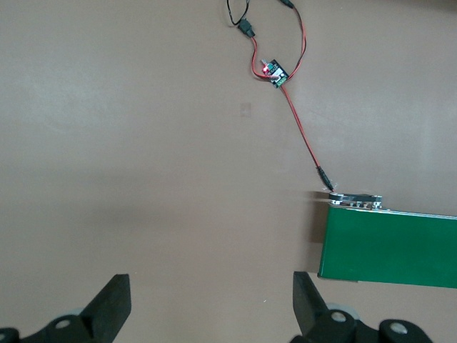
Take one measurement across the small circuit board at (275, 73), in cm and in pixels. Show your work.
Actual size ≈ 6.2 cm
Endpoints: (263, 60), (283, 82)
Size in pixels = √((283 - 263)² + (82 - 60)²) = 30 px
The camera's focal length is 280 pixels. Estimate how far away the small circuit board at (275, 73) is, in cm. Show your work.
Depth = focal length × actual size / size in pixels = 280 × 6.2 / 30 = 57.9 cm
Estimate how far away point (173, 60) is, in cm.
56.9
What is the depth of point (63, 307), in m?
0.631
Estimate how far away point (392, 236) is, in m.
0.560
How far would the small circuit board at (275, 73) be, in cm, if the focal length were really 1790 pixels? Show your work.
Depth = focal length × actual size / size in pixels = 1790 × 6.2 / 30 = 369.9 cm
